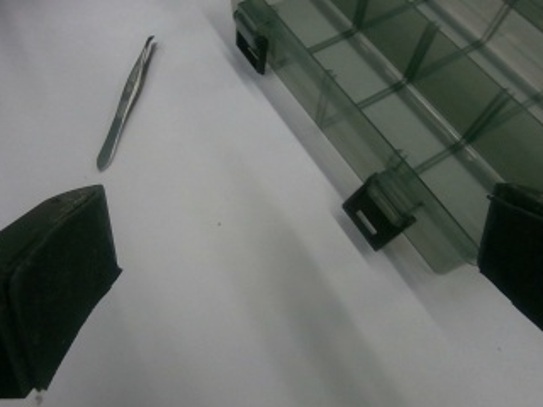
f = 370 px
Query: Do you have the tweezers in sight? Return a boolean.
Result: true
